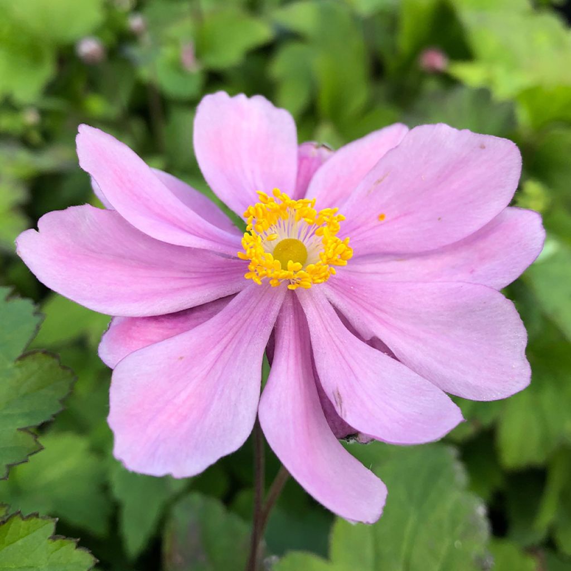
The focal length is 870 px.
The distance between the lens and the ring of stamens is 5.0 inches.
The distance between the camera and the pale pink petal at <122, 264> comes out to 4.4 inches.
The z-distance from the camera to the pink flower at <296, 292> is 4.8 inches.
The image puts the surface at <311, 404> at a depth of 4.4 inches.
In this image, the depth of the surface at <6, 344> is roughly 4.7 inches.
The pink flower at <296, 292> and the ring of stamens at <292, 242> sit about 0.3 inches from each other.
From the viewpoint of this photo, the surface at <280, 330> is 4.7 inches away.
